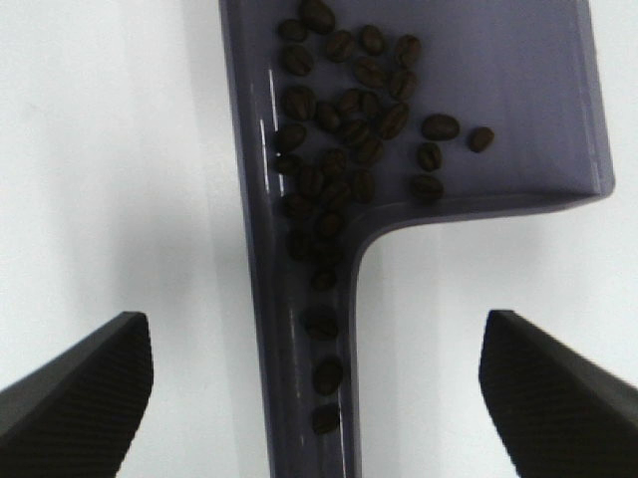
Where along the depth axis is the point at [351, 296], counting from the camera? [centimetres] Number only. 16.1
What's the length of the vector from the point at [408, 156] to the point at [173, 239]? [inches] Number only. 3.1
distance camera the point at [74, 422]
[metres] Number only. 0.078
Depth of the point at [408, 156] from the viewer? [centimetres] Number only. 15.8
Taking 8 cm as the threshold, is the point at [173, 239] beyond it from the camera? Yes.
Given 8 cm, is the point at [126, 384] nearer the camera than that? No.
